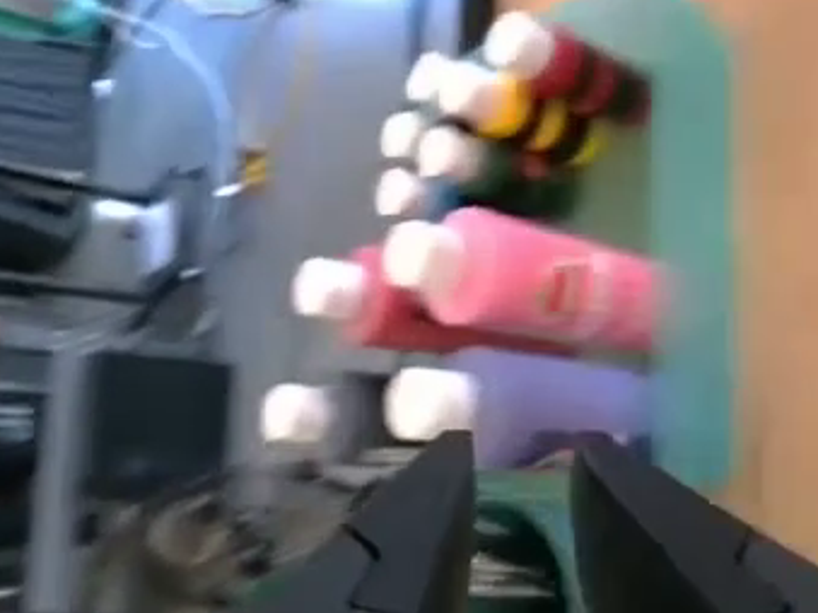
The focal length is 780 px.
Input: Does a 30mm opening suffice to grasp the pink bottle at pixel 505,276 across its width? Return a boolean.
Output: False
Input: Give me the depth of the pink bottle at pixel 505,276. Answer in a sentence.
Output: The camera is 313mm from the pink bottle at pixel 505,276.
